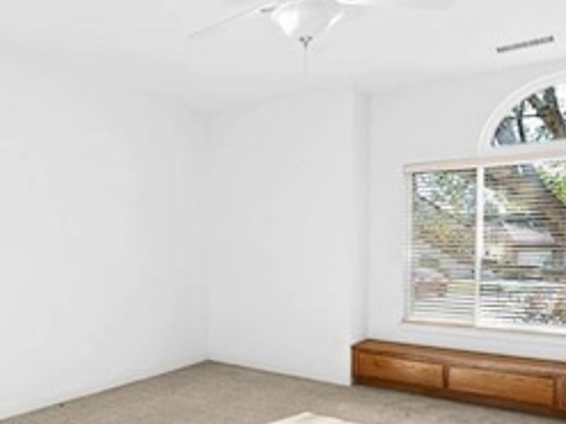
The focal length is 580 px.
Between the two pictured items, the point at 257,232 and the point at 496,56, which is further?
the point at 257,232

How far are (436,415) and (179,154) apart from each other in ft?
10.4

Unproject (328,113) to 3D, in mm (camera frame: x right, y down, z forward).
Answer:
(344, -860, 5432)

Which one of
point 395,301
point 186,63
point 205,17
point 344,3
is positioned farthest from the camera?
point 395,301

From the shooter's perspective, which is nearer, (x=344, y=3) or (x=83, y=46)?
(x=344, y=3)

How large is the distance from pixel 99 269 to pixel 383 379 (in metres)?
2.53

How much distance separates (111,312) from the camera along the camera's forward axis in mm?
4693

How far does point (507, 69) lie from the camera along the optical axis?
198 inches

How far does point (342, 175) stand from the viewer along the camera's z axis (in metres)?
5.33

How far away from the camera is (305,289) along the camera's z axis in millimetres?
5420

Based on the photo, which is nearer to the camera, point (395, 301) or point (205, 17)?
point (205, 17)

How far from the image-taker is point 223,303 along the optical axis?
19.2ft

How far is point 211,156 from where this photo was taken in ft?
19.7

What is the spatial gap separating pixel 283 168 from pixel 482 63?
5.96 feet

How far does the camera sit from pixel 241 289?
5748 mm

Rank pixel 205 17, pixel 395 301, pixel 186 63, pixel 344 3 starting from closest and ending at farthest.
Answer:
pixel 344 3 → pixel 205 17 → pixel 186 63 → pixel 395 301

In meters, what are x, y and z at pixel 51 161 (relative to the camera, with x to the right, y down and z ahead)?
(-1.75, -0.38, 4.15)

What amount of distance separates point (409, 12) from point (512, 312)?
263cm

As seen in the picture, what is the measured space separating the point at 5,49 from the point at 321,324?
3.44m

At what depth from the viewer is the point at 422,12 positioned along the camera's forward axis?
374 centimetres

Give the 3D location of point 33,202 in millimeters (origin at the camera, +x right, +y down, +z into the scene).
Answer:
(-1835, -66, 3992)

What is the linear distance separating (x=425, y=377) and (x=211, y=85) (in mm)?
2978

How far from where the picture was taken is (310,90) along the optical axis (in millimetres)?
5467
